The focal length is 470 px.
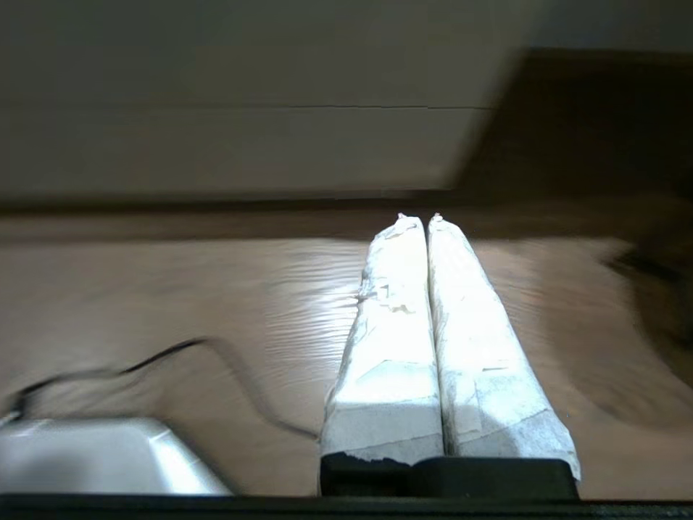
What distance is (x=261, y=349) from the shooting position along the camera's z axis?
33.67 inches

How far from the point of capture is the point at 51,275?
2.897 ft

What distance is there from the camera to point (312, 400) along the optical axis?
83.0 cm

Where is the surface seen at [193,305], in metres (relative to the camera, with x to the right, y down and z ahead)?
(-0.278, 0.083, 0.875)

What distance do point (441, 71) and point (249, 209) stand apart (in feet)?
1.67

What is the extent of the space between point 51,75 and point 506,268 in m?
0.78

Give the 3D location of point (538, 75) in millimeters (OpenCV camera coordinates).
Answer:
(446, -427, 1046)

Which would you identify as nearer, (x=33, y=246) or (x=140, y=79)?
(x=140, y=79)

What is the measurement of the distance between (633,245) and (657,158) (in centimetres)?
23.1

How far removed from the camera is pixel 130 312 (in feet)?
2.85

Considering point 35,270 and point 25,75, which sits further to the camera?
point 35,270

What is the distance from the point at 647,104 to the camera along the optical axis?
1044mm

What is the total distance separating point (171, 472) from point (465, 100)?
577mm

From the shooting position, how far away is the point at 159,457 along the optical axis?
1.846ft

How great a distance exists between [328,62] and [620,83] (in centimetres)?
88.1

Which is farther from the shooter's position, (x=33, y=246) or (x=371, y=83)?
(x=33, y=246)

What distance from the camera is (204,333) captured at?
86.1cm

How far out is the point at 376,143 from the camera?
695 mm

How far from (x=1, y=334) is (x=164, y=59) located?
62.3 centimetres

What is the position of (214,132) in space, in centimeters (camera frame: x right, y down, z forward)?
(-17.9, -17.4, 65.1)

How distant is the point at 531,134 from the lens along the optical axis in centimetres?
100.8
